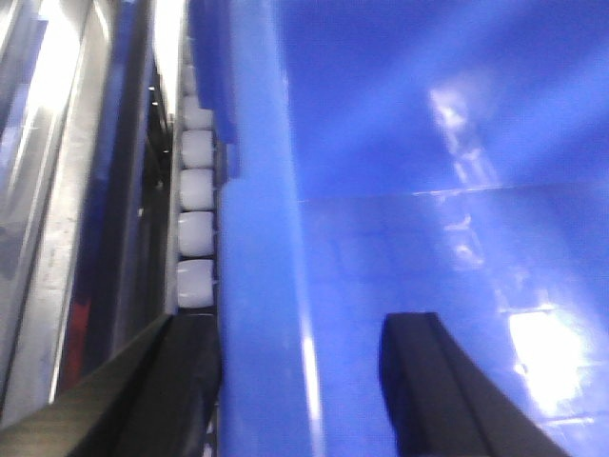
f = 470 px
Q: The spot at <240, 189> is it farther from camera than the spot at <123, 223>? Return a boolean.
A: False
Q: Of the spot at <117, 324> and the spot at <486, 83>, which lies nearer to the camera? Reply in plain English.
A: Closer: the spot at <486, 83>
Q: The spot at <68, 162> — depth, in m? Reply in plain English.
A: Around 0.333 m.
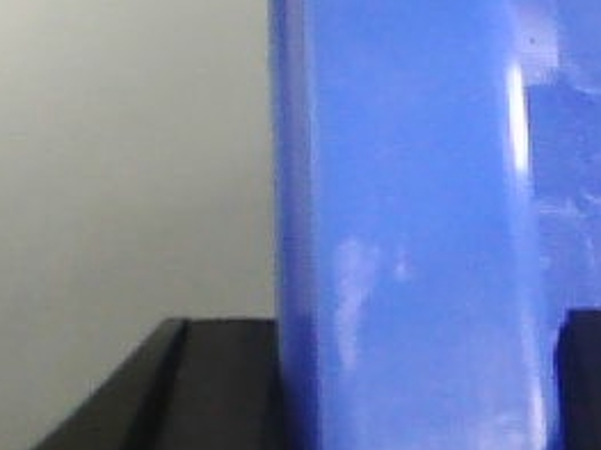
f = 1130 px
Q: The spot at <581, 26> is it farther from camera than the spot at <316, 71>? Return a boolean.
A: True
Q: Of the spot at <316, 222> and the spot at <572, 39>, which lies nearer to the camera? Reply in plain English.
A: Closer: the spot at <316, 222>
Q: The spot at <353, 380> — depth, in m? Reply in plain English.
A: Around 0.086 m.
